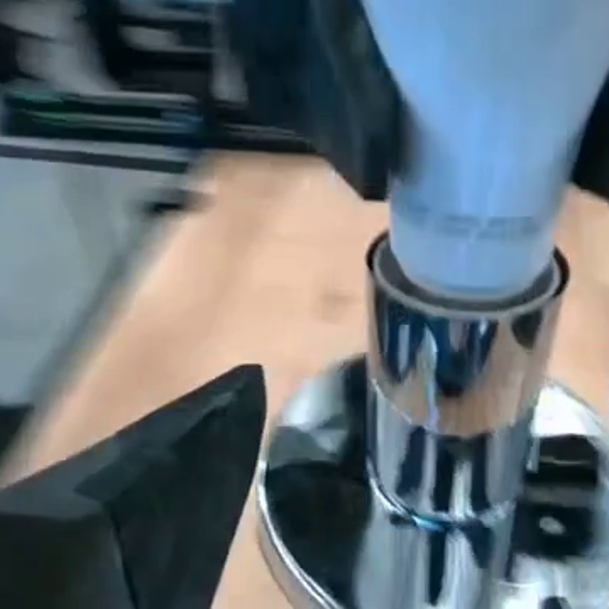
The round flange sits 0.063 m from the gripper's fingertips.
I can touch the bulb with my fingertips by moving 0.003 m to the right, 0.060 m up and 0.022 m back.
